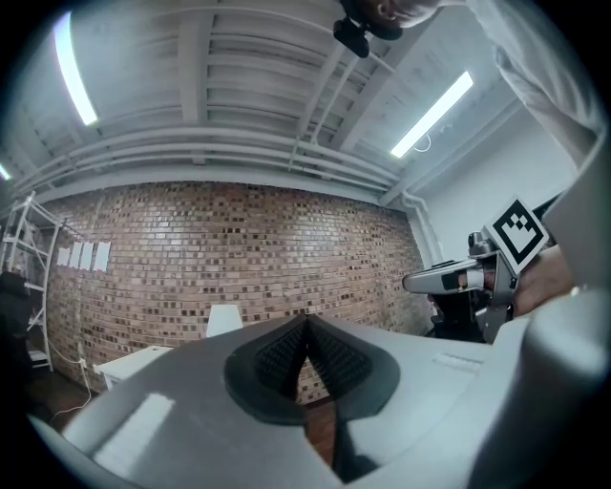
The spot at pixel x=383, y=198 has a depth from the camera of 8 feet.
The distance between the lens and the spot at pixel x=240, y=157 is 4 feet.
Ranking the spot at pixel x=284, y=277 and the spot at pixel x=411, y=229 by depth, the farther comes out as the spot at pixel x=411, y=229.
